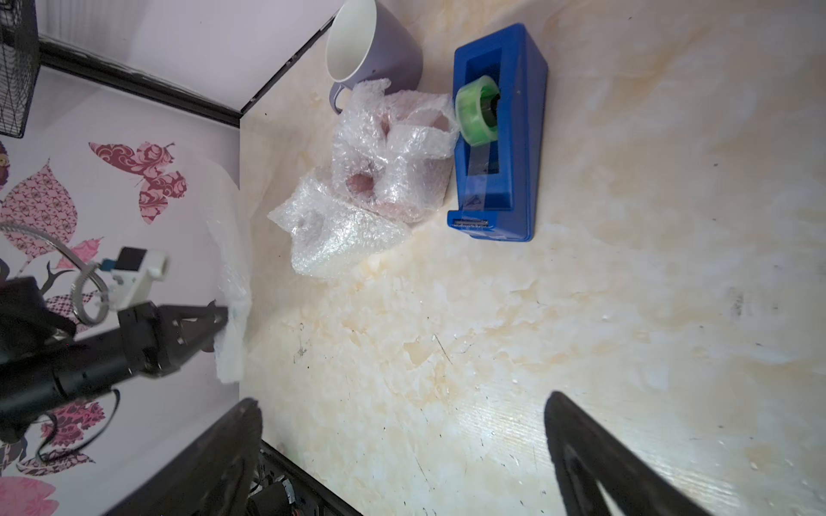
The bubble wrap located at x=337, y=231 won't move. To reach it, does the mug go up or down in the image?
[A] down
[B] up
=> [A]
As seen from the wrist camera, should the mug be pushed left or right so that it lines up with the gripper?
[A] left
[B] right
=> [B]
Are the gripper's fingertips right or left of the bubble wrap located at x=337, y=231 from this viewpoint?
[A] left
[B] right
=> [B]
